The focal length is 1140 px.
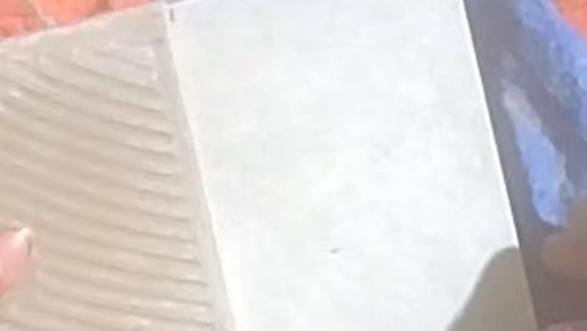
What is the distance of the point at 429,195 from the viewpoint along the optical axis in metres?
0.399

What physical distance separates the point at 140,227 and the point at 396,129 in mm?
95

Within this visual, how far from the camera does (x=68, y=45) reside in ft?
1.288

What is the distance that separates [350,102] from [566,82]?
0.074 m

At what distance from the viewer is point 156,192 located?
1.277 feet

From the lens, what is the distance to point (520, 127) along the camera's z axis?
16.03 inches

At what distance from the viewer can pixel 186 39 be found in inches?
15.67

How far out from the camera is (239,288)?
1.314 feet

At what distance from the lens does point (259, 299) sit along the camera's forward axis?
15.76 inches

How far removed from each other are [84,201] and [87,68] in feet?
0.151

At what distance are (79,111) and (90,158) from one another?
0.054 feet

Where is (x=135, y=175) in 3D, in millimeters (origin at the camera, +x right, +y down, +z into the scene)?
(-54, 4, 389)

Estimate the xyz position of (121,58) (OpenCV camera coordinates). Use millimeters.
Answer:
(-60, -37, 391)

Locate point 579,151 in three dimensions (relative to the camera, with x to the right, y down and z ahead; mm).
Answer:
(99, -5, 402)

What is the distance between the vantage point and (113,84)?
391mm

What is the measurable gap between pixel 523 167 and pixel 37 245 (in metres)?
0.173

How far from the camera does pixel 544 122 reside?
406mm

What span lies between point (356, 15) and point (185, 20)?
0.197ft
